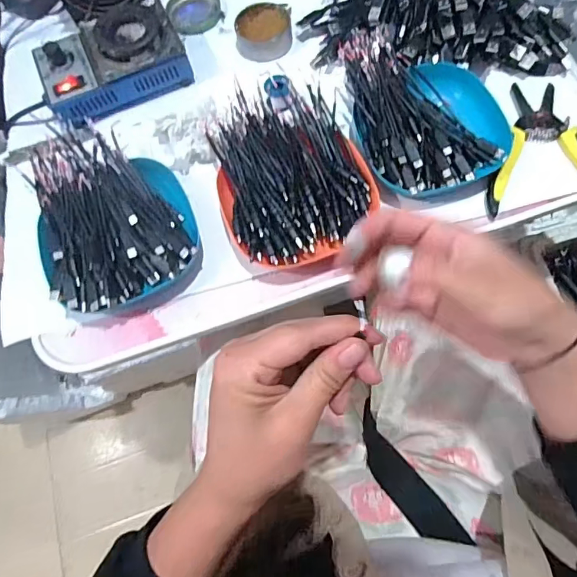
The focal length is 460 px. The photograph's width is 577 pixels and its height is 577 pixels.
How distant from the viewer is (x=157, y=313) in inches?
16.53

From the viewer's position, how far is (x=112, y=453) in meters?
0.91

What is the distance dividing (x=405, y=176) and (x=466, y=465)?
10.35 inches

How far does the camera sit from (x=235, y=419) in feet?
0.80

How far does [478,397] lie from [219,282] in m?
0.26

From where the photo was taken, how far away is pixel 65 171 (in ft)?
1.41

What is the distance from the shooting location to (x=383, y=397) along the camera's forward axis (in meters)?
0.50

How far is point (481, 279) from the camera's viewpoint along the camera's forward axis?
0.25 meters

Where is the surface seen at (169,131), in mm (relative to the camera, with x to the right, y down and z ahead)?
(-120, -162, 455)

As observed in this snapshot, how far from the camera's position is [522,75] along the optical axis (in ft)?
1.51

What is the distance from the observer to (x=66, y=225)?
41.1 cm

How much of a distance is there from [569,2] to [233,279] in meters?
0.95

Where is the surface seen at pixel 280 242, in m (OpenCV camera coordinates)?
(-0.006, -0.041, 0.393)

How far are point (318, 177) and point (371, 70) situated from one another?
0.421ft

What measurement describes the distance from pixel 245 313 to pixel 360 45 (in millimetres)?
290

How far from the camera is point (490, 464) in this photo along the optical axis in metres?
0.41

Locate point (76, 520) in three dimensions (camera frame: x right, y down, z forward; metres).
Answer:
(-0.384, 0.417, 0.903)

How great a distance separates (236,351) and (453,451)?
10.69 inches

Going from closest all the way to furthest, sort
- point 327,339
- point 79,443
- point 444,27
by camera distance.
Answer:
point 327,339
point 444,27
point 79,443

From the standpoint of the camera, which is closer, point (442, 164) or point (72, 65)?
point (442, 164)

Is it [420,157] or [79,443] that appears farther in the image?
[79,443]

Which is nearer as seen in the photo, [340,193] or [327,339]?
[327,339]

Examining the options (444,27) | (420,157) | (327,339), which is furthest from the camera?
(444,27)
